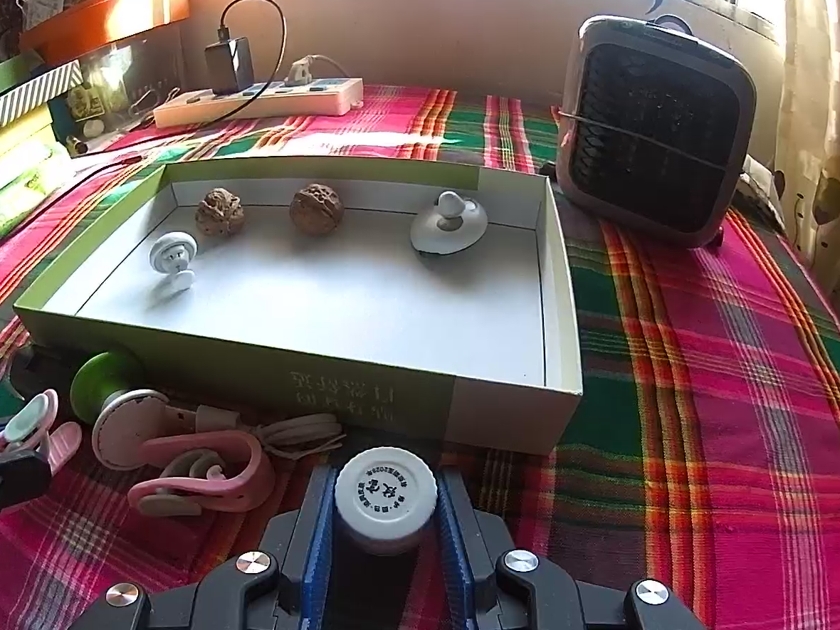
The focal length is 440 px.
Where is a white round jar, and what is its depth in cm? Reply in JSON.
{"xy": [386, 500], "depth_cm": 10.7}
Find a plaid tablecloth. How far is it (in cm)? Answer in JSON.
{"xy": [740, 390], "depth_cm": 15.4}
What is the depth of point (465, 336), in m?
0.178
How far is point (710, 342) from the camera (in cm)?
17.4
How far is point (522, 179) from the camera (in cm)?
20.7
